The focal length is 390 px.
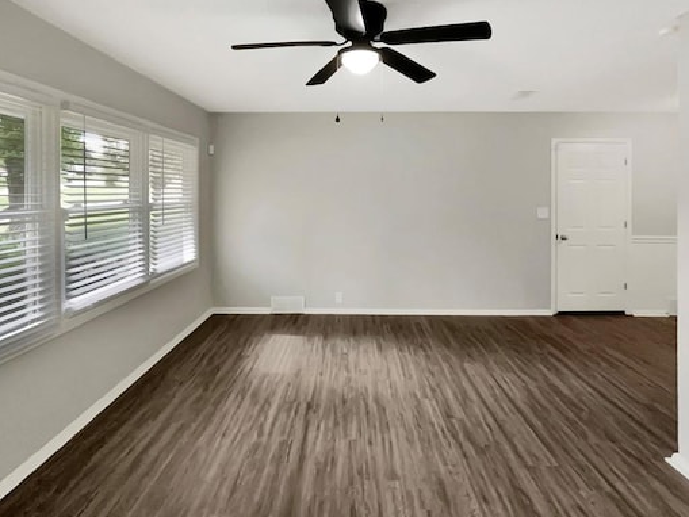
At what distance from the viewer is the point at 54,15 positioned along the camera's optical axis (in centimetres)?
207

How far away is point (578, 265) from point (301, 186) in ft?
11.6

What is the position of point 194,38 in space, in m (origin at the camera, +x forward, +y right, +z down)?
(2.38, -0.93, -1.37)

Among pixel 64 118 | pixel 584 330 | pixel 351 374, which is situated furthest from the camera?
pixel 584 330

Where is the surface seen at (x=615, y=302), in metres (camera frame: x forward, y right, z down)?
(4.88, 3.33, 0.53)

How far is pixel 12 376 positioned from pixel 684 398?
350 cm

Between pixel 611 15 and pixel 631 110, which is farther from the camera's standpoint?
pixel 631 110

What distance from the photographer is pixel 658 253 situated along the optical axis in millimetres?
4829

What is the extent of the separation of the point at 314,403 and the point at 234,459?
2.39 feet

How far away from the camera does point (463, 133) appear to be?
4.69 metres

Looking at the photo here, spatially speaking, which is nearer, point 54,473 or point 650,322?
point 54,473

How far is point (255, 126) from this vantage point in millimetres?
4721

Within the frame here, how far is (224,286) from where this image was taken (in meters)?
4.96

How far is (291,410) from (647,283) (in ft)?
15.2

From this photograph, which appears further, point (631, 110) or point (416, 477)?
point (631, 110)

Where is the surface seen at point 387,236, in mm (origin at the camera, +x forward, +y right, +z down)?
(4834, 533, -286)

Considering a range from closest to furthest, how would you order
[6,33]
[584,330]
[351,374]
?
1. [6,33]
2. [351,374]
3. [584,330]

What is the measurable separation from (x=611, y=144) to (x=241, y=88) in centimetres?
434

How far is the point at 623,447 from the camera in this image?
7.74 feet

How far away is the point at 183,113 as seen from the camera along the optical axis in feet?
13.0

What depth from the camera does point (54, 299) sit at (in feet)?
7.50

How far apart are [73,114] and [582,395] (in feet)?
13.0

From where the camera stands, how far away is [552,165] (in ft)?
15.5
